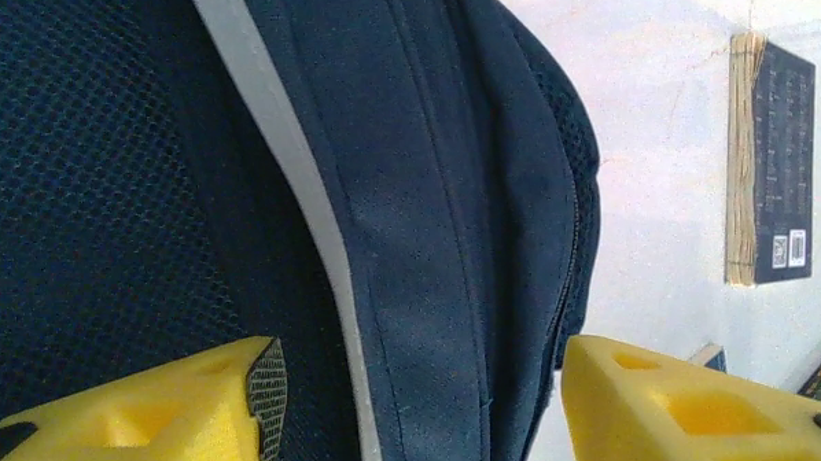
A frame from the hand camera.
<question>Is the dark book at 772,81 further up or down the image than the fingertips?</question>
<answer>up</answer>
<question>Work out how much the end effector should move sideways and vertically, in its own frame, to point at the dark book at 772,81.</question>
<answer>right: 272 mm / down: 50 mm</answer>
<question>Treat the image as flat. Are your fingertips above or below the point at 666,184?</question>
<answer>below</answer>
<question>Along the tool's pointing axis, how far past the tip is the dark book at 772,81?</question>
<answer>332 mm</answer>
